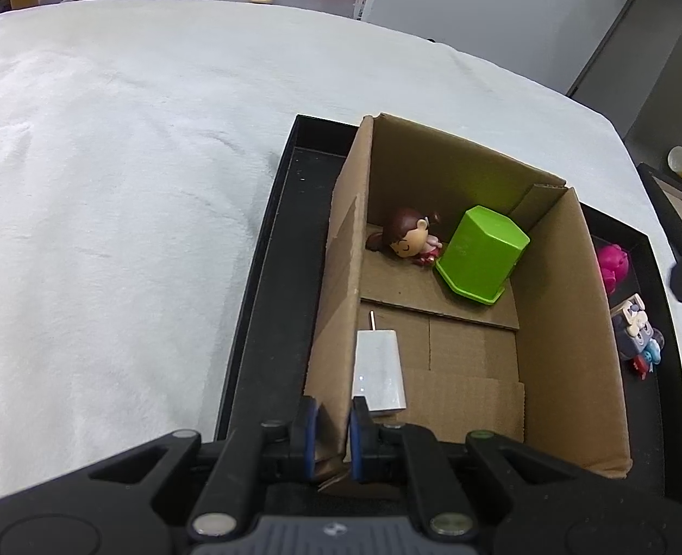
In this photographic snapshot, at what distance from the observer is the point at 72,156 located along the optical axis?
11.09 inches

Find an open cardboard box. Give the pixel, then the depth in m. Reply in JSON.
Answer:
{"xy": [551, 327], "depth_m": 0.229}

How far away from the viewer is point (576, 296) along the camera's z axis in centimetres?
21.1

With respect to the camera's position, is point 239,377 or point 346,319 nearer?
point 346,319

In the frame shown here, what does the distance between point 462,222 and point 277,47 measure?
34.5cm

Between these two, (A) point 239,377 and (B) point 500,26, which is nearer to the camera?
(A) point 239,377

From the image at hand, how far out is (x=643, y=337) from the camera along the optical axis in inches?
10.78

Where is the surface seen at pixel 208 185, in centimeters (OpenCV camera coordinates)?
(-9.9, -7.0, 28.8)

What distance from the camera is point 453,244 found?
10.18 inches

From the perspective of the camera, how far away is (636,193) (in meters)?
0.475

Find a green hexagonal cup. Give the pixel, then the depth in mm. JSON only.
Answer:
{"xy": [483, 254], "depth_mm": 242}

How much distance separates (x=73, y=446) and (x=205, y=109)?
30.3cm

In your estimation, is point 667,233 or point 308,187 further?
point 667,233

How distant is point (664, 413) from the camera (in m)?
0.282

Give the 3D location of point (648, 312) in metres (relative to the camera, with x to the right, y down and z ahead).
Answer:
(0.327, 0.029, 0.339)

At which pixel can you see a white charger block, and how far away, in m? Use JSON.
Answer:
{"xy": [378, 371], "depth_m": 0.206}

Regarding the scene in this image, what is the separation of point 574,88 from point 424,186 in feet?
5.375

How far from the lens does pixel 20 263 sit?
22.1cm

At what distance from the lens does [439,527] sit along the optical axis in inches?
2.17

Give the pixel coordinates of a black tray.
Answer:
[257,295]

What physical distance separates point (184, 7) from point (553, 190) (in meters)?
0.553
